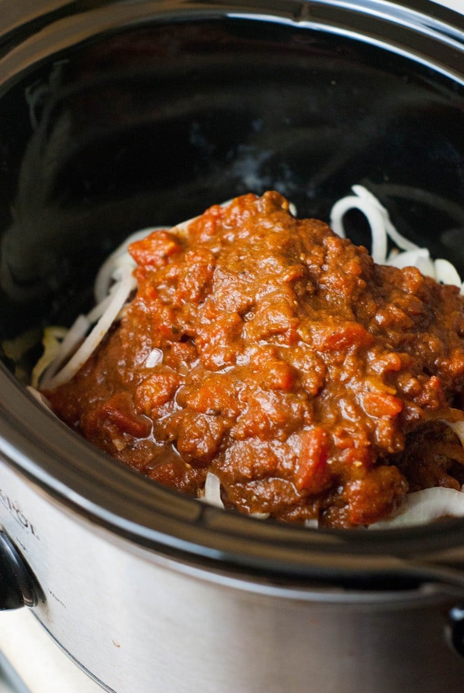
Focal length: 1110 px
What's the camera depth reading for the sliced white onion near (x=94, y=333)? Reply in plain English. 48.1 cm or so.
